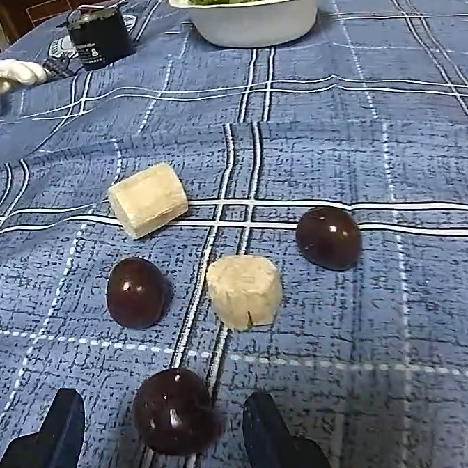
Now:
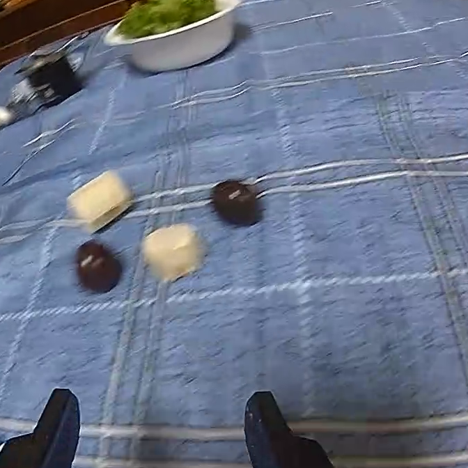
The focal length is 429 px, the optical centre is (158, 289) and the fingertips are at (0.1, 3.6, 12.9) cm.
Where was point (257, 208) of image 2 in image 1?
[355, 249]
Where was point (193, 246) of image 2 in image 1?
[273, 291]
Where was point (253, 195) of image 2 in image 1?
[354, 231]
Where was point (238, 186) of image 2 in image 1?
[338, 216]
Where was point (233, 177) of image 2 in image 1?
[321, 197]
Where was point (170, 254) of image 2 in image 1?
[241, 297]
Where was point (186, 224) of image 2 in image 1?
[263, 256]
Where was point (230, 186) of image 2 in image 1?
[329, 216]
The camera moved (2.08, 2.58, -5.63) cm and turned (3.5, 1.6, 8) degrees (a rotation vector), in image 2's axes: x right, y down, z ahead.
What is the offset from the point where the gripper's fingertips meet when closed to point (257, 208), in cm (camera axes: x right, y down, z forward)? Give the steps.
In image 1: (355, 249)
Lens distortion: too large to triangulate
Depth: about 21.5 cm
Right of the camera: about 5.1 cm
Down from the camera: about -4.2 cm
From the fingertips = (right, down, depth) - fingertips = (5.1, -4.2, 21.5) - (0.1, 3.6, 12.9) = (5.0, -7.8, 8.6) cm
Between the fingers? no
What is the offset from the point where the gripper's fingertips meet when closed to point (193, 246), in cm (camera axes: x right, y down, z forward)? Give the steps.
In image 1: (273, 291)
Lens distortion: small
Corrected for the turn = (273, 291) rotated by (-3.5, -1.6, -8) degrees = (261, 302)
Disparity in x = 261 - 193 = 68 px
Pixels from centre = 261 - 158 = 103 px
Depth = (focal length * move right - pixels from centre * move ahead) / disparity = (429 * 2.08 - 103 * (-5.63)) / 68 = (892.32 - (-579.89)) / 68 = 1472.21 / 68 = 21.7 cm
Right of the camera = (x - centre x) * depth / focal length = (193 - 158) * 21.7 / 429 = 1.8 cm
Down from the camera = (y - centre y) * depth / focal length = (246 - 289) * 21.7 / 429 = -2.2 cm
From the fingertips = (right, down, depth) - fingertips = (1.8, -2.2, 21.7) - (0.1, 3.6, 12.9) = (1.7, -5.8, 8.8) cm
Between the fingers? no
